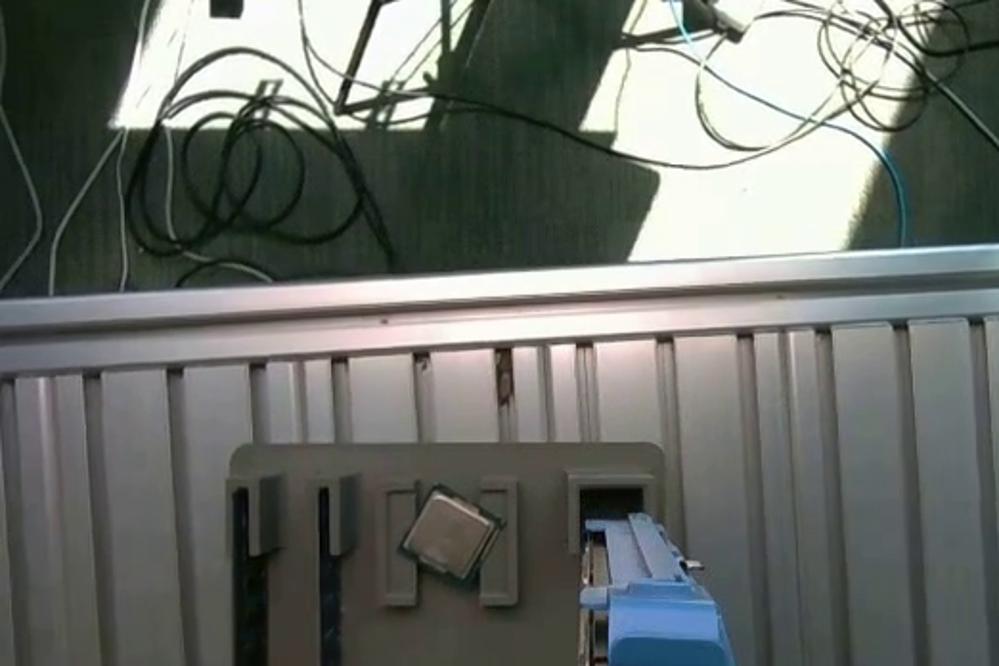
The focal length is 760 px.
Operator: Width across the processor chip, please. Report lengths in centimeters. Round it. Number only.
Robot: 4
Operator: Compute the depth of the processor chip in camera coordinates. Report lengths in centimeters. Round it. Number only.
Robot: 35
